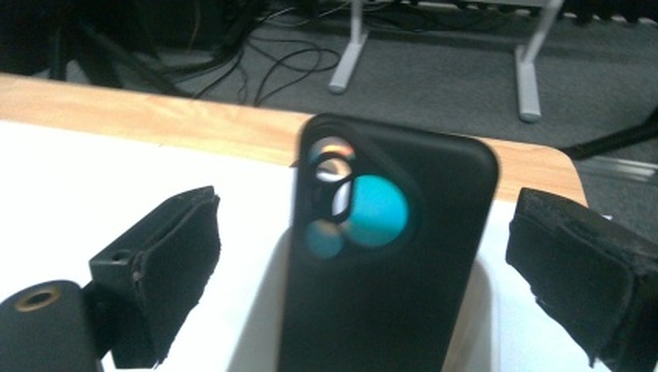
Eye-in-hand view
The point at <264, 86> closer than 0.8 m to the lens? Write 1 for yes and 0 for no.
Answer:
0
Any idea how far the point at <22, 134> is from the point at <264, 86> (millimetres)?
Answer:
roughly 1174 mm
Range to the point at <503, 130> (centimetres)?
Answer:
It's roughly 126.3 cm from the lens.
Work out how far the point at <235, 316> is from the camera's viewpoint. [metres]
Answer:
Estimated at 0.228 m.
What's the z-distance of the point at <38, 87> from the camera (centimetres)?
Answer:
Roughly 43.5 cm.
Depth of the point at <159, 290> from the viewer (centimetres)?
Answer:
Somewhere near 6.6 cm.
